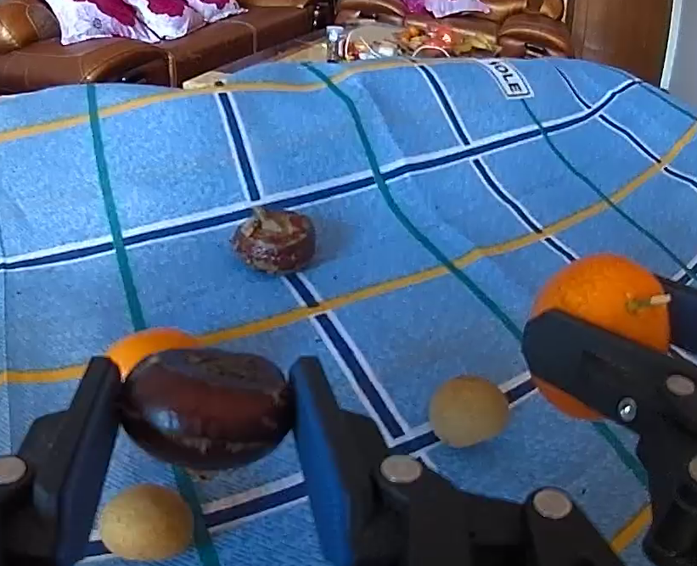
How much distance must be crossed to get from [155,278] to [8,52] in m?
2.28

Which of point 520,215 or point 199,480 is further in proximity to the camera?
point 520,215

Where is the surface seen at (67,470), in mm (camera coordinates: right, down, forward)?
(-43, 32, 71)

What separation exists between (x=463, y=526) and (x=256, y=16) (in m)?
3.07

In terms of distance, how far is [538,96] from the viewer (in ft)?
1.26

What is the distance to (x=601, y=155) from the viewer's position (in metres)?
0.36

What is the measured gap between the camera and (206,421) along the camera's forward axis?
98 mm

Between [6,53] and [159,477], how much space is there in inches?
93.74

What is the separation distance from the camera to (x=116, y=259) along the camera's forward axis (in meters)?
0.24

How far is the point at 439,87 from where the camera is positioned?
13.68 inches

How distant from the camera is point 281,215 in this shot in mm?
253

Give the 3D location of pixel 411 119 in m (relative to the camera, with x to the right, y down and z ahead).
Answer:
(0.045, -0.106, 0.331)

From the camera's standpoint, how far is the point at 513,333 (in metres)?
0.23

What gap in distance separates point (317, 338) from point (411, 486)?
5.62 inches

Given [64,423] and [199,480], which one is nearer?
[64,423]

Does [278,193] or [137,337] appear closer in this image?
[137,337]

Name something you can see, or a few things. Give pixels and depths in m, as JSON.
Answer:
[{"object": "table", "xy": [474, 187], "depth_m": 0.325}, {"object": "dark fruit", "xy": [206, 408], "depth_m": 0.099}]

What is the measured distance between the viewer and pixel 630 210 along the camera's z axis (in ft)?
1.07
